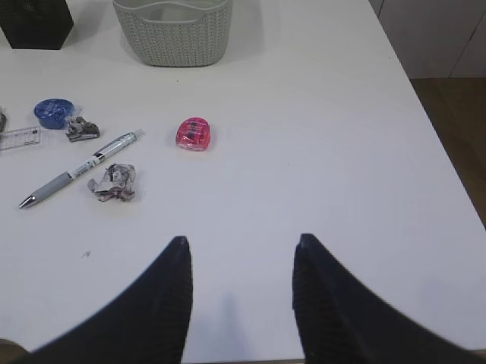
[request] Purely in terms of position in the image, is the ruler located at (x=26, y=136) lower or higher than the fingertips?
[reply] higher
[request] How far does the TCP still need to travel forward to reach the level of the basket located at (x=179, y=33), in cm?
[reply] approx. 40.3 cm
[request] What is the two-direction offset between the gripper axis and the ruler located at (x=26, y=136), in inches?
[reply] 9.4 in to the left; 2.8 in down
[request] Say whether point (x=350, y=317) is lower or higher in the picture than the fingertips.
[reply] lower
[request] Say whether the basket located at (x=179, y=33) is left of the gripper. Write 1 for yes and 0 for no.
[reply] 1
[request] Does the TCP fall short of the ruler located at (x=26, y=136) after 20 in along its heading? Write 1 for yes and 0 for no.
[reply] 0
